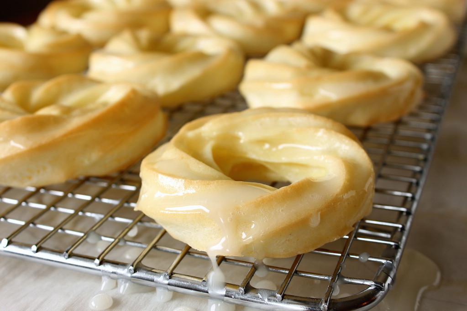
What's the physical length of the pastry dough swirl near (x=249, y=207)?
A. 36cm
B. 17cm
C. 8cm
C

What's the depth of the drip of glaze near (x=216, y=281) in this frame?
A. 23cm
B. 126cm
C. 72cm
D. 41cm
A

